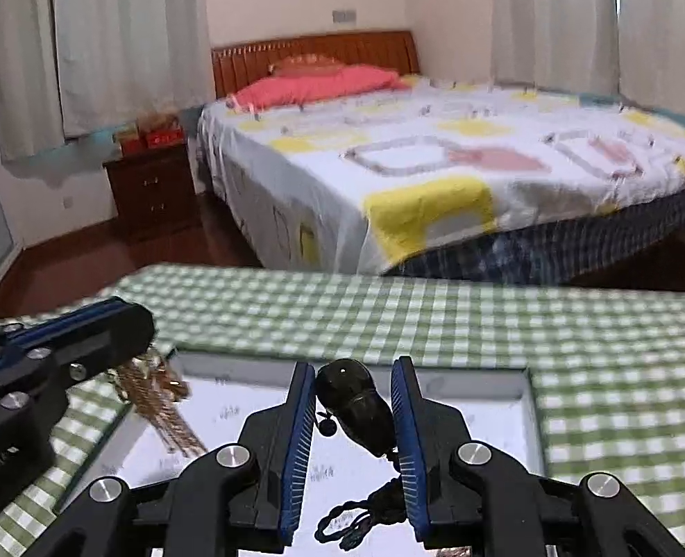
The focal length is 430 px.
(1) Which one is less deep in the scene, pixel x=585, y=101 or pixel x=618, y=196? Answer in a sentence.
Solution: Comparing pixel x=585, y=101 with pixel x=618, y=196, the nearer to the camera is pixel x=618, y=196.
(2) Which one is less deep in the scene, pixel x=612, y=84 or pixel x=534, y=267? Answer in a sentence.
Solution: Comparing pixel x=612, y=84 with pixel x=534, y=267, the nearer to the camera is pixel x=534, y=267.
(3) Which one is less deep in the scene, pixel x=658, y=512 or pixel x=425, y=338? Answer in a sentence.
Solution: Comparing pixel x=658, y=512 with pixel x=425, y=338, the nearer to the camera is pixel x=658, y=512.
(4) Estimate depth: pixel x=80, y=229. (in cm) Round it. Answer in a sentence.
Solution: From the viewpoint of this photo, pixel x=80, y=229 is 227 cm away.
(5) what is distance between pixel x=80, y=229 and pixel x=612, y=84
(in cm) Round it. Answer in a sentence.
Solution: Going straight from pixel x=80, y=229 to pixel x=612, y=84 covers 295 cm.
(6) Could you work out the distance between pixel x=585, y=101 and pixel x=425, y=338 in cm? Round it. Answer in a sentence.
Solution: The estimated distance from pixel x=425, y=338 to pixel x=585, y=101 is 168 cm.
(7) If I drew a straight line from pixel x=658, y=512 to pixel x=618, y=196, how long would it be in cm? Round it. Answer in a sentence.
Solution: The actual distance between pixel x=658, y=512 and pixel x=618, y=196 is close to 76 cm.
